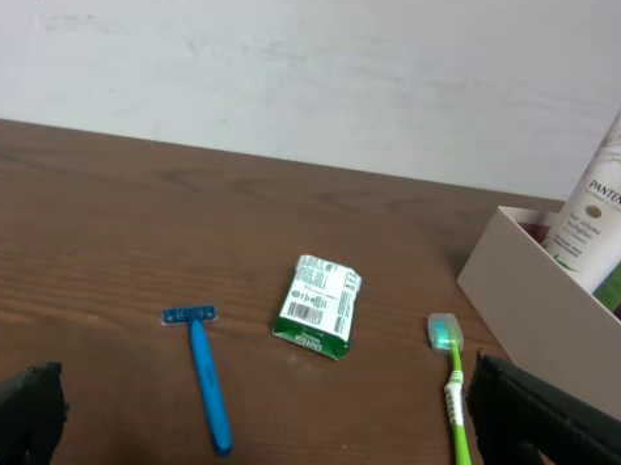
Numbering the items starting from the image's left edge, which gets number 1, the green-white toothbrush at pixel (x=443, y=326) or the tube at pixel (x=620, y=201)?
the green-white toothbrush

To centre the green-white toothbrush at pixel (x=443, y=326), which direction would be productive to pan, right or left?
right

